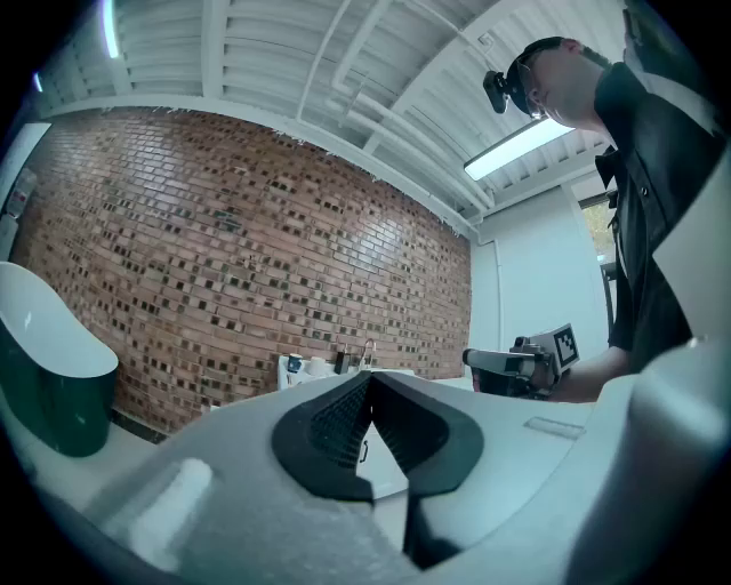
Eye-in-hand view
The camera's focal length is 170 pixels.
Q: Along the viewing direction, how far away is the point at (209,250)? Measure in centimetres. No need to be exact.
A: The distance from the camera to the point at (209,250) is 79 cm.
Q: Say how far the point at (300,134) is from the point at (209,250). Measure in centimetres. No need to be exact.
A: Taking depth into account, the point at (300,134) and the point at (209,250) are 120 cm apart.
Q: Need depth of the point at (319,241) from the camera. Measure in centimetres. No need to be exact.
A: The distance from the camera to the point at (319,241) is 112 cm.
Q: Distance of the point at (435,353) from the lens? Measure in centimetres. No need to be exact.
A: Measured from the camera, the point at (435,353) is 148 cm away.
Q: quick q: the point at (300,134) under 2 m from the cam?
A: Yes
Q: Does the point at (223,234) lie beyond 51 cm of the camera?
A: Yes
